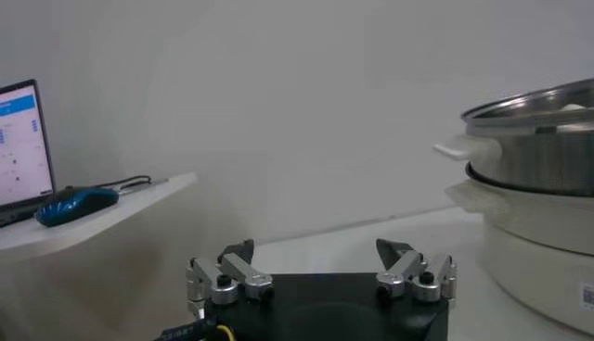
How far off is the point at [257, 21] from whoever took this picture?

63.7 cm.

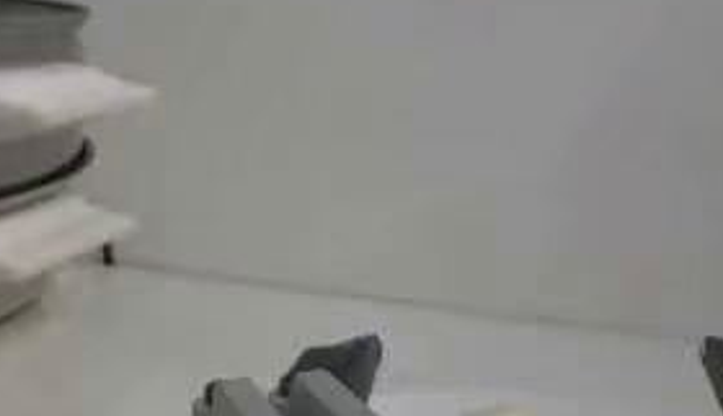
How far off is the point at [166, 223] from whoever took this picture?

72.8 cm.

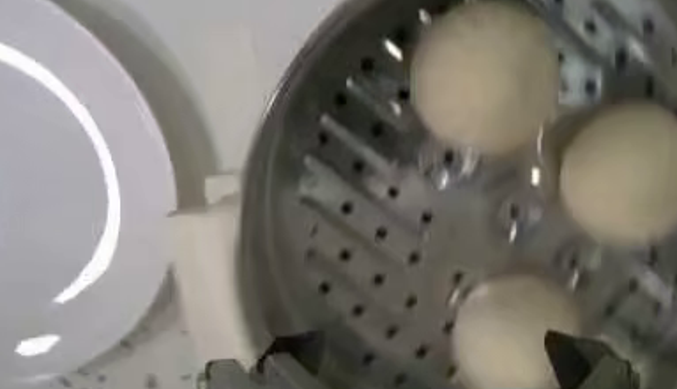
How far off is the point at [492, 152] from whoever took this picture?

28.5 cm.

